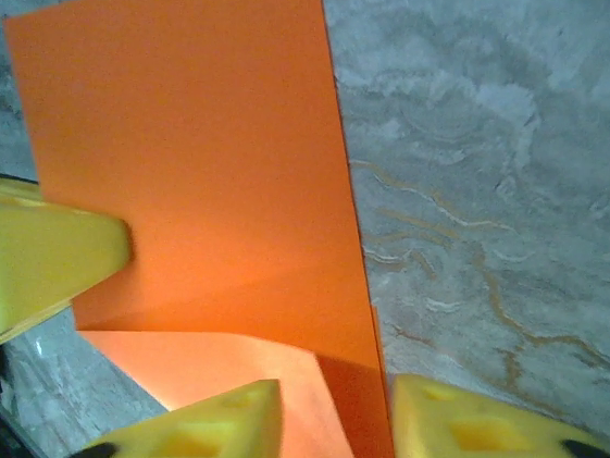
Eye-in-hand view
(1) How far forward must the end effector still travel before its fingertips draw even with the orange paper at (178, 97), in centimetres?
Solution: 6.8 cm more.
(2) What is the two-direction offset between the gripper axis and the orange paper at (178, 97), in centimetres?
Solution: Go 4.9 cm to the left and 5.5 cm up.
